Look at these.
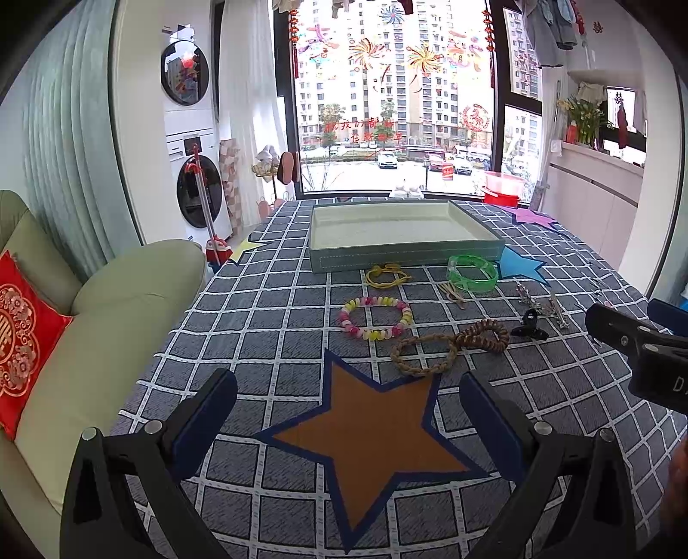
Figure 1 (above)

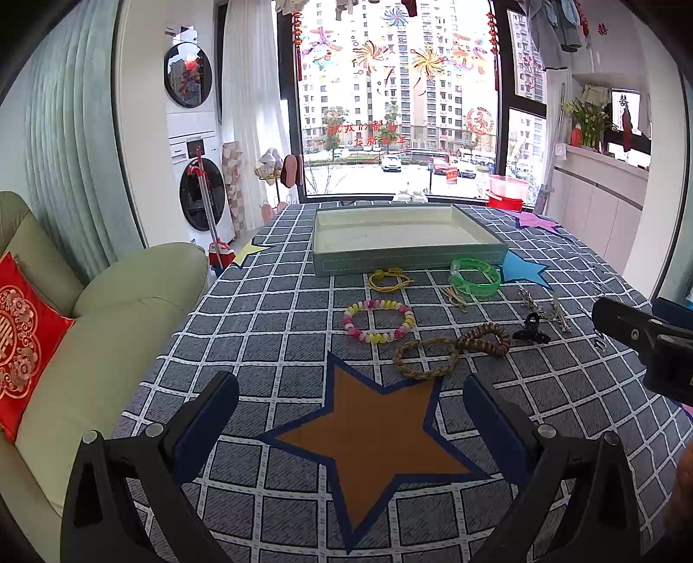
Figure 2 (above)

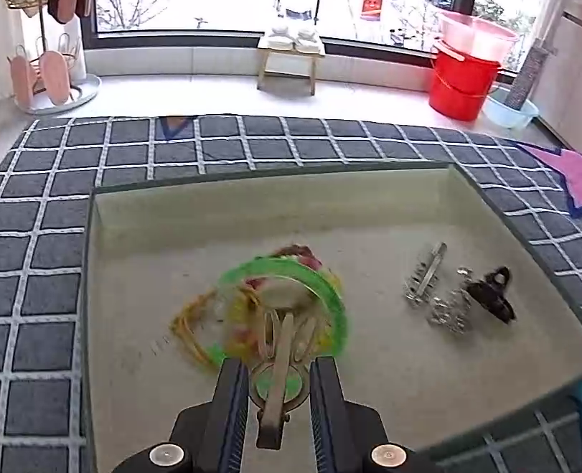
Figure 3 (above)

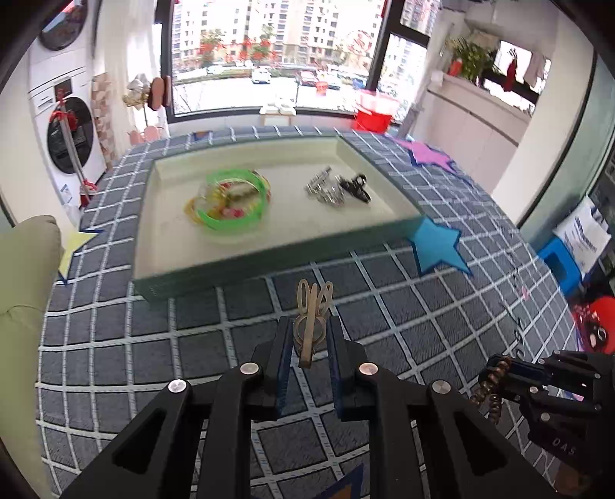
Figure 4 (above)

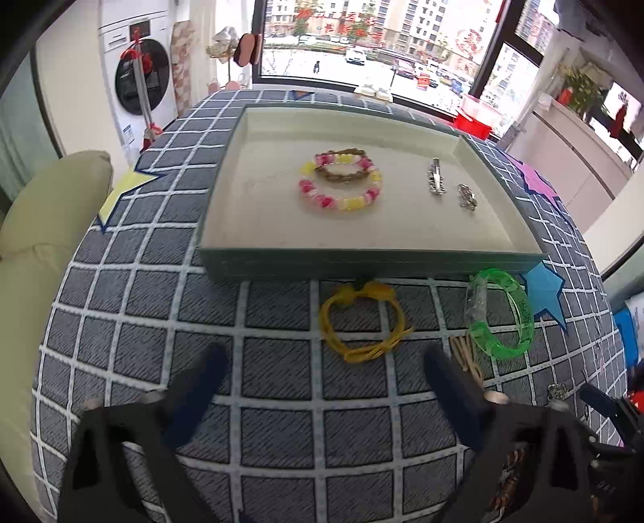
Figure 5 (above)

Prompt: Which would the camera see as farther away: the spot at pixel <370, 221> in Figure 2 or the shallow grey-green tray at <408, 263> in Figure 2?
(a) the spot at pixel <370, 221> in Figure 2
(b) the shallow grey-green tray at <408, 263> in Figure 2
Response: a

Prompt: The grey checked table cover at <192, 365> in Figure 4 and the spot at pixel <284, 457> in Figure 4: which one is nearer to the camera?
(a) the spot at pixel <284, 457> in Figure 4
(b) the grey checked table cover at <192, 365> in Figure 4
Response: a

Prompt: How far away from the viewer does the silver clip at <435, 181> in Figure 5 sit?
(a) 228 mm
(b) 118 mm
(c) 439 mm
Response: a

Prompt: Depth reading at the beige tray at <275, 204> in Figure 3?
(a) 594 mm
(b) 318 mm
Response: b

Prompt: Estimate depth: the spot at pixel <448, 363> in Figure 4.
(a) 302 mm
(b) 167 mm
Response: b

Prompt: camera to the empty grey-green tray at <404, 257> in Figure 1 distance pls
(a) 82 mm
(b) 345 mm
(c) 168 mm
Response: b

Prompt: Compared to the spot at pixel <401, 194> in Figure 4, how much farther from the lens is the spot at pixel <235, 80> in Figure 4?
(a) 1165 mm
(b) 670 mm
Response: a

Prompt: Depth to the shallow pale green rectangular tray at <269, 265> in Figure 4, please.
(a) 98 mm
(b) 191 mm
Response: b

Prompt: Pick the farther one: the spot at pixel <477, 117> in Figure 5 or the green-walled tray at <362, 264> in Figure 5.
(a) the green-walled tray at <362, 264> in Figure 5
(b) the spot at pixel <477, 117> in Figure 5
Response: b

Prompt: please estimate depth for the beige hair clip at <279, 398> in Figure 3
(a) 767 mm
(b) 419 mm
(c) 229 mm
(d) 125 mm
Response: d

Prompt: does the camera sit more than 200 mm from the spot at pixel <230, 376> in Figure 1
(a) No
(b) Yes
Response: a

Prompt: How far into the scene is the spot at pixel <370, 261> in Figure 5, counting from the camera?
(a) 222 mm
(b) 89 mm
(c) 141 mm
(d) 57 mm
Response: c

